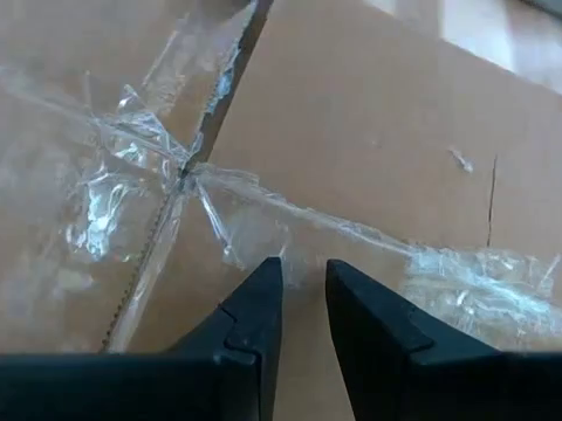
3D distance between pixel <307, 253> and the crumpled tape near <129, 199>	2.3 in
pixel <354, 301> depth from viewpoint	3.1 in
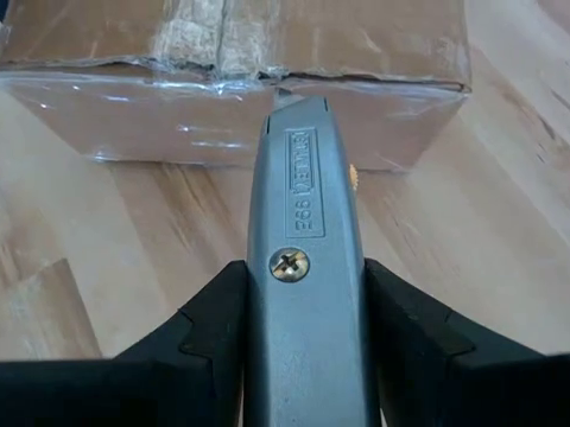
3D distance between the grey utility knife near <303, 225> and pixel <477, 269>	6.6 in
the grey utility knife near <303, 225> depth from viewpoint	3.9 in
